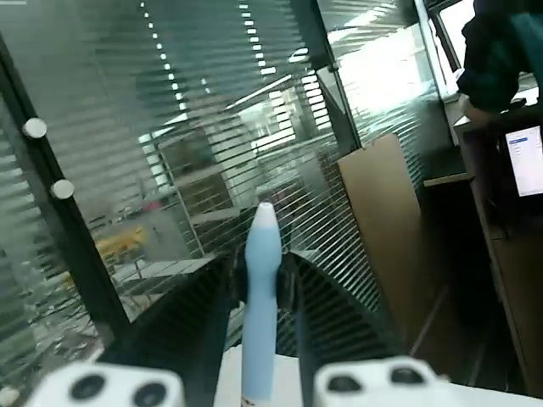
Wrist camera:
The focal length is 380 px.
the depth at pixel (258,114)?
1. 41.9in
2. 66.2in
1
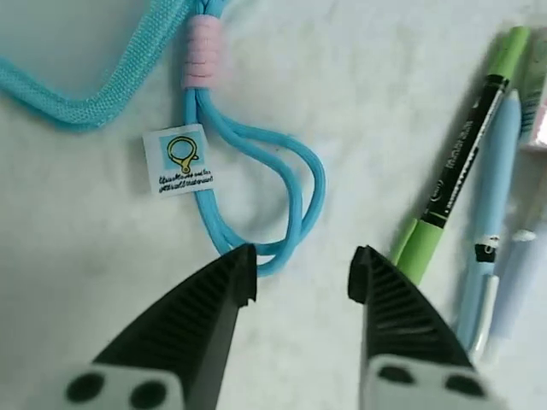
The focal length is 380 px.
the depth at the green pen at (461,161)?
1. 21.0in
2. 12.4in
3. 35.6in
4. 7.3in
4
